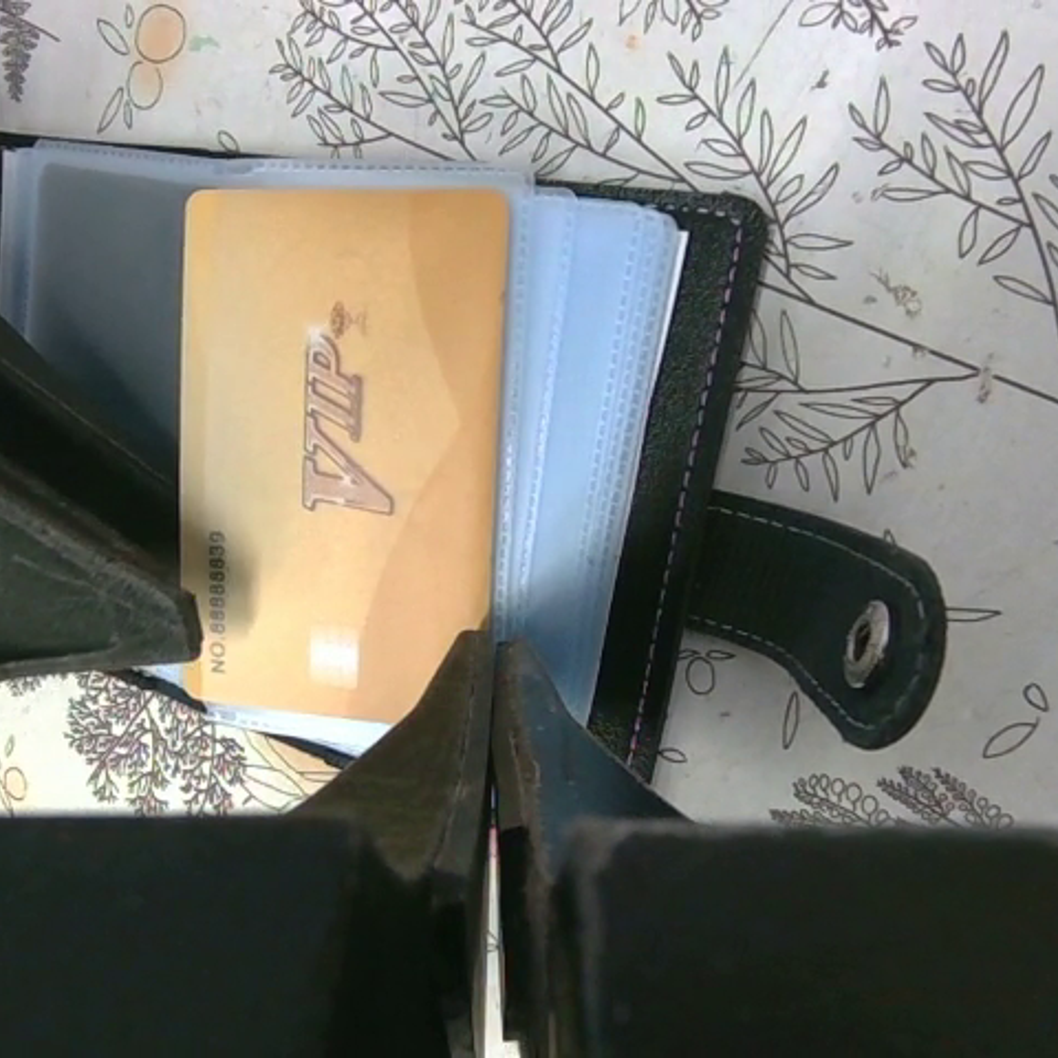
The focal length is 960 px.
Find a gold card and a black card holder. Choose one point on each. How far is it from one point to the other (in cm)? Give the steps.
Gold card: pixel (344, 281), depth ≈ 14.7 cm
Black card holder: pixel (748, 571), depth ≈ 13.7 cm
Offset in the image plane ≈ 7.5 cm
Depth offset = 14.7 − 13.7 = 1.0 cm
Total distance = √(offset in the image plane² + depth offset²) = √(7.5² + 1.0²) = 7.6 cm
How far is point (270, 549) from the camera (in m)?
0.158
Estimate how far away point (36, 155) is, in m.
0.183
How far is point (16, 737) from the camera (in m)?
0.212
